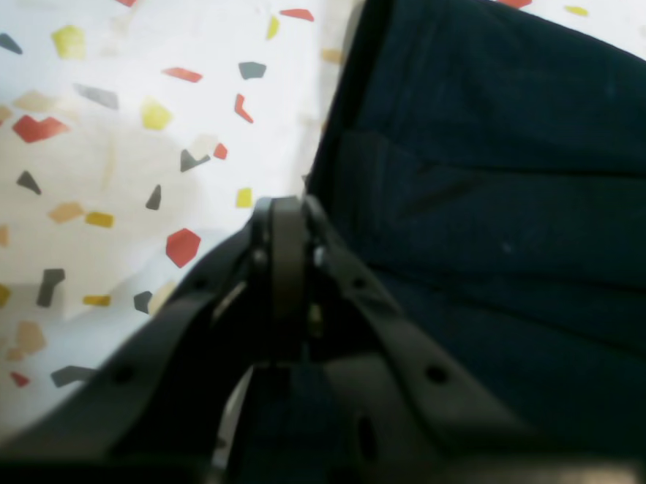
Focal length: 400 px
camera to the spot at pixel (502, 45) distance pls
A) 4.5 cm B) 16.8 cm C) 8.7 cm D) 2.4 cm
B
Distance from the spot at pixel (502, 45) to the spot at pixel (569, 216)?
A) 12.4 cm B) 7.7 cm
B
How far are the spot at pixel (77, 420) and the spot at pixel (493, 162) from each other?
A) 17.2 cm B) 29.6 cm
A
